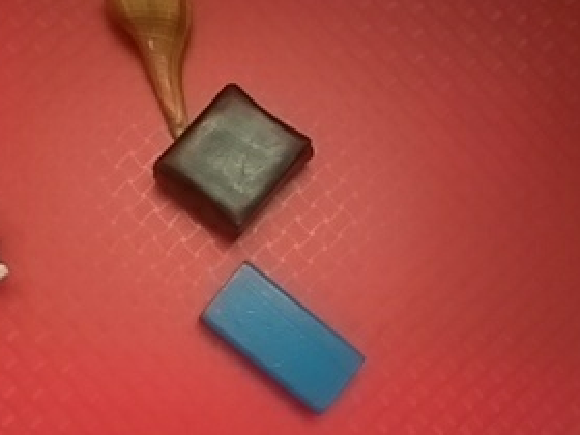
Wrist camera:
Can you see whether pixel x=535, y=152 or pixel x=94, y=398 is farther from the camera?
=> Pixel x=535, y=152
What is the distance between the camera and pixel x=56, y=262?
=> 28.2 cm
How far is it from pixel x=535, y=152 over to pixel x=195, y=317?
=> 16.6 cm
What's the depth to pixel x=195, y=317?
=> 28.6 cm
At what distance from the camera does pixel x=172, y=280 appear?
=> 28.8 cm
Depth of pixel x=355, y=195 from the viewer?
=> 30.8 cm
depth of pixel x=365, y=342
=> 29.4 cm
